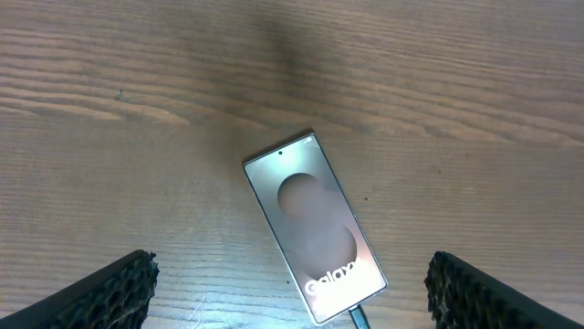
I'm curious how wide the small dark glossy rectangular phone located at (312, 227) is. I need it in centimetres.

7.4 centimetres

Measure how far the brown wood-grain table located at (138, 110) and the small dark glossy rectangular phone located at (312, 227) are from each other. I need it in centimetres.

19.6 centimetres

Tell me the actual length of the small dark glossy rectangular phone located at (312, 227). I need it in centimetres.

16.1 centimetres

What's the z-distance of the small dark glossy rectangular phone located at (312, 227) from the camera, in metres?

0.273 metres

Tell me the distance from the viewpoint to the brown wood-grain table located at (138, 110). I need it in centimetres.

27.6 centimetres

